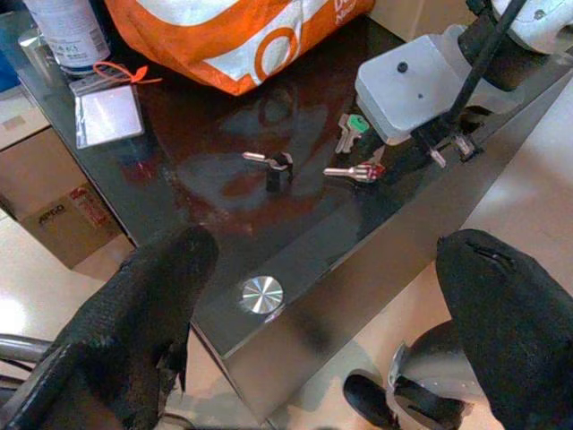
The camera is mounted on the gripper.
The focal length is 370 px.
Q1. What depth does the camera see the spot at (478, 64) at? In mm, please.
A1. Roughly 167 mm.

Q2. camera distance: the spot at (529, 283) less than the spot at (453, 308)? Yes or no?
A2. Yes.

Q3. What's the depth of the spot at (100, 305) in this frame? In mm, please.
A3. Around 62 mm.

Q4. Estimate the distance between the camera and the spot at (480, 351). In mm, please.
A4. I'd estimate 80 mm.

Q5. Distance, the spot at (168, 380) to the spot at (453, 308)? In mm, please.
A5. The distance is about 69 mm.

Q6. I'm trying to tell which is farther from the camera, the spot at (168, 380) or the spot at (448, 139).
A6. It would be the spot at (448, 139).

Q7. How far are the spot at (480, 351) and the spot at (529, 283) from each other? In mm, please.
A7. Looks like 20 mm.

